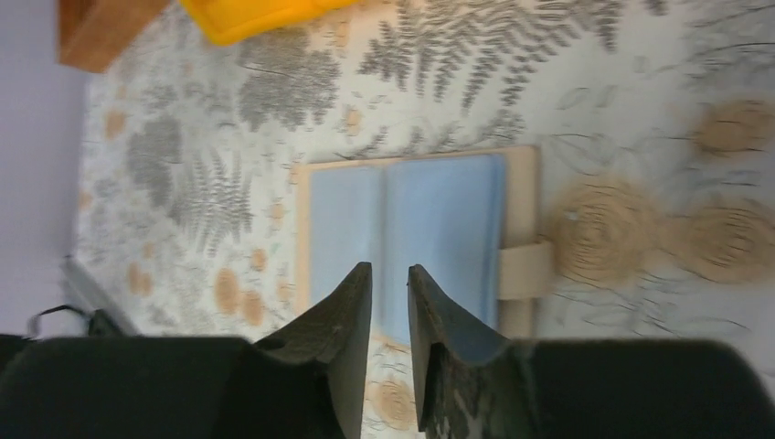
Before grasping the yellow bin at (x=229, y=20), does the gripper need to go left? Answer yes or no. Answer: yes
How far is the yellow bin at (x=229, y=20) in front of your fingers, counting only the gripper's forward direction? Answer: 19.2 cm
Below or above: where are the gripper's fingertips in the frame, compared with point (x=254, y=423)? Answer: above
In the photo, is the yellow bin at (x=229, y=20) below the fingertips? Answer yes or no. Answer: no
